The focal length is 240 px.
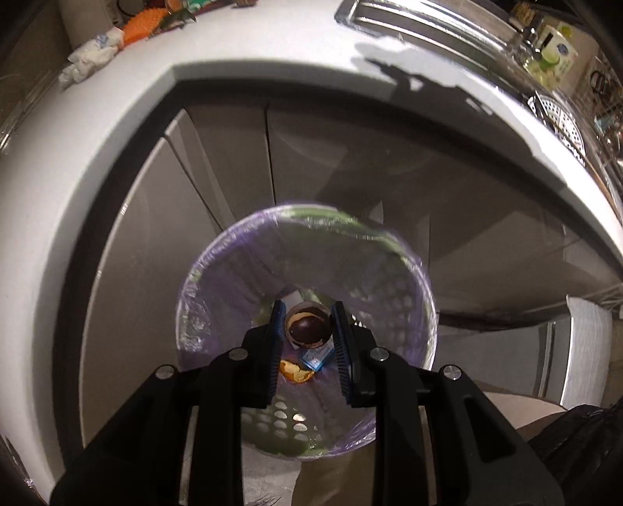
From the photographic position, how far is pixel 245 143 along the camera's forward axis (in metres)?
0.218

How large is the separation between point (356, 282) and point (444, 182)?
0.188 m

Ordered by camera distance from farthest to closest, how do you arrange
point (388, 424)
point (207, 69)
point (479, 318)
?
point (479, 318) → point (207, 69) → point (388, 424)

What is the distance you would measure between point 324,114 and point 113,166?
15.9 centimetres

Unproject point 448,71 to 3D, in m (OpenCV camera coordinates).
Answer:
(0.124, -0.159, 0.135)

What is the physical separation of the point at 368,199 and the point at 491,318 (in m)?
0.804

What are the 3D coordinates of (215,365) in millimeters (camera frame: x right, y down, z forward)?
(-30, 37, 68)

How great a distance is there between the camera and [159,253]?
0.198 meters

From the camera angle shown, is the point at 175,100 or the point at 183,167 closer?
the point at 175,100

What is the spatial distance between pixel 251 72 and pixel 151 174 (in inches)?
4.48

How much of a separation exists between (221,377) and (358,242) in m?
0.220

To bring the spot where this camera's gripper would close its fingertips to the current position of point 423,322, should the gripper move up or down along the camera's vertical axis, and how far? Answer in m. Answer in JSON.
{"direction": "down", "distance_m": 0.040}

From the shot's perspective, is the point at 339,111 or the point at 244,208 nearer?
the point at 339,111

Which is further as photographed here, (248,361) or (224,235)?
(224,235)

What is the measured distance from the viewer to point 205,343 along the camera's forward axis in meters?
0.209

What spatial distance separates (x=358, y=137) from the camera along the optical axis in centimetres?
18.1

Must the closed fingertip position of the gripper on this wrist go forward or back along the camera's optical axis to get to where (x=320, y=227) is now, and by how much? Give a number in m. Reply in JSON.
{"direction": "forward", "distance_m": 0.119}

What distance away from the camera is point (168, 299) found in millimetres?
218

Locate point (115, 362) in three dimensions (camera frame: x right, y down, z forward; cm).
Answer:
(-15.9, 9.1, 13.6)

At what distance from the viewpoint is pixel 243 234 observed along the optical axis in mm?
241

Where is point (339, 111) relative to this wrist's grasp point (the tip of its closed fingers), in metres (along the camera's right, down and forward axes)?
(0.025, -0.142, 0.027)

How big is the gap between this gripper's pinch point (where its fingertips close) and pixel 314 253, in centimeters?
17.9

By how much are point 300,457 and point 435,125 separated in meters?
0.308

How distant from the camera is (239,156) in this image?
23.9 cm

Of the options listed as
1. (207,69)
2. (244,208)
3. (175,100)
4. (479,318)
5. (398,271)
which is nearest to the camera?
(207,69)

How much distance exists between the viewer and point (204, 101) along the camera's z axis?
0.537ft

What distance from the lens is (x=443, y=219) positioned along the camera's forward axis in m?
0.258
